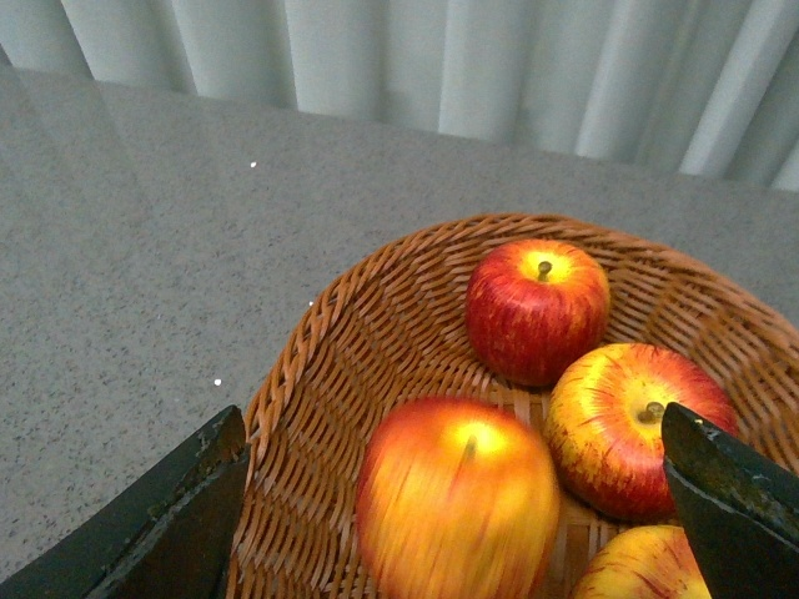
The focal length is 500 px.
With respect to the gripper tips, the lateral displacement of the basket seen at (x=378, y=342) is 2.0 centimetres to the left.
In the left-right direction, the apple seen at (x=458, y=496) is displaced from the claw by 0.8 centimetres to the right.
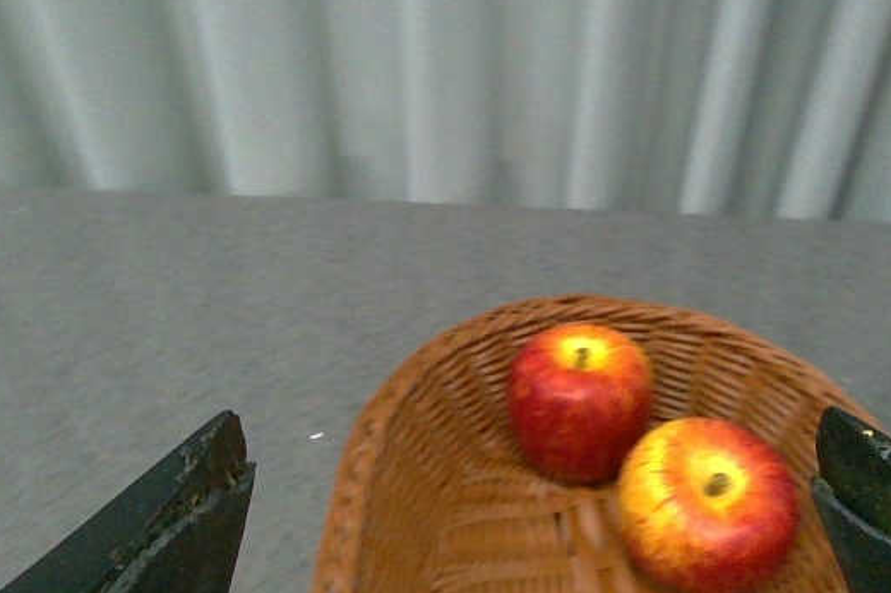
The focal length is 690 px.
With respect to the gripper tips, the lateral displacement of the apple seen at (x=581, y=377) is 4.7 centimetres to the right.
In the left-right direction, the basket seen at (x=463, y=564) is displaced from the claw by 0.6 centimetres to the left.
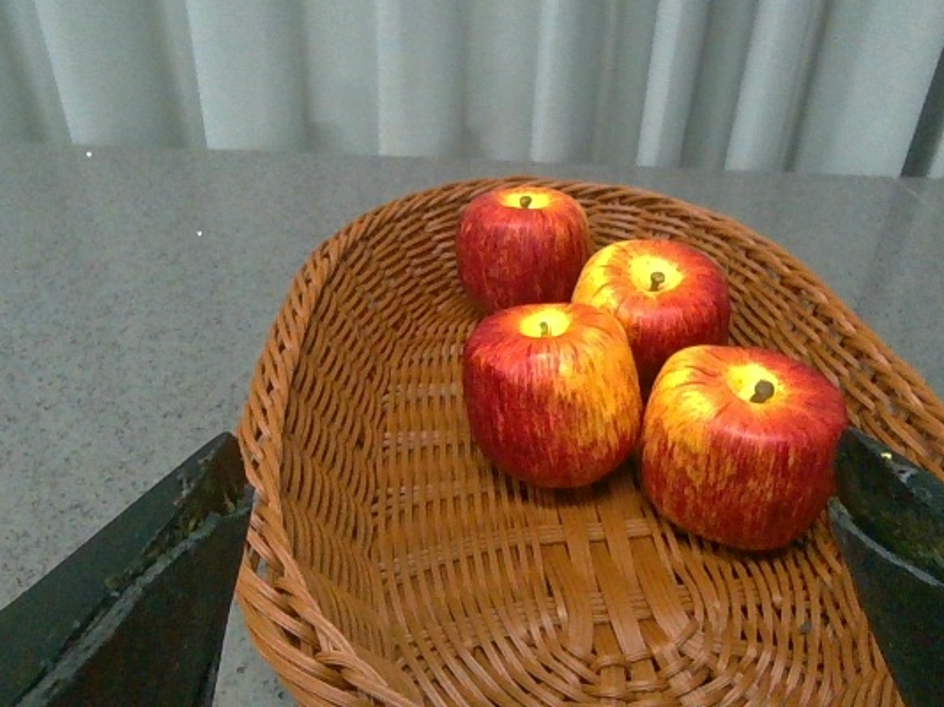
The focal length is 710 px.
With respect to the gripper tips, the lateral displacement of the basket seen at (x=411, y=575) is 2.7 centimetres to the left.
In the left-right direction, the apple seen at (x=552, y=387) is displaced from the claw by 2.3 centimetres to the right.
